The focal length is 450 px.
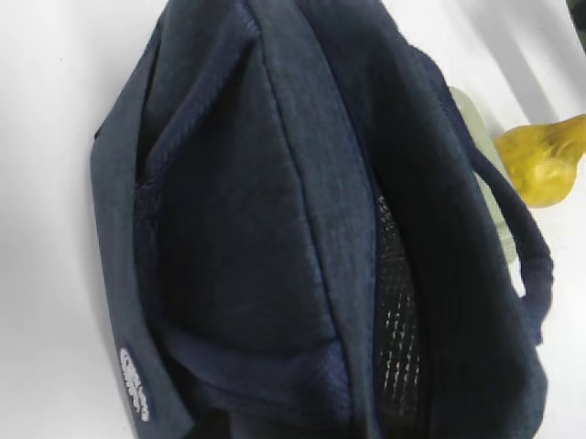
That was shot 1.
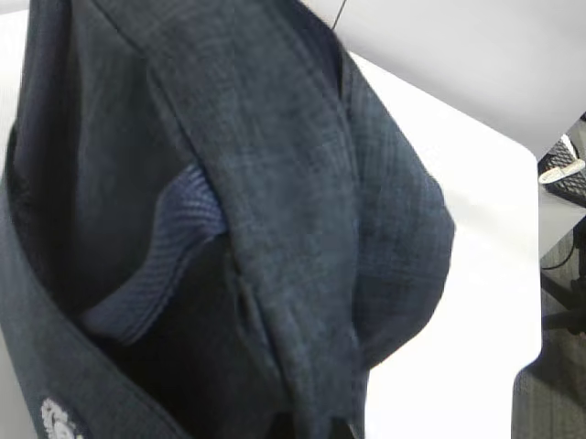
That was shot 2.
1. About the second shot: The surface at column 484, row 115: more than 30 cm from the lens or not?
yes
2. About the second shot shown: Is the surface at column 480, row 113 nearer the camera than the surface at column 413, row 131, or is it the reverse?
the surface at column 413, row 131
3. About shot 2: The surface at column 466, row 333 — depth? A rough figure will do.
38 cm
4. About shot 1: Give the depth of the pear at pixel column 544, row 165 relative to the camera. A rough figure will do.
35 cm
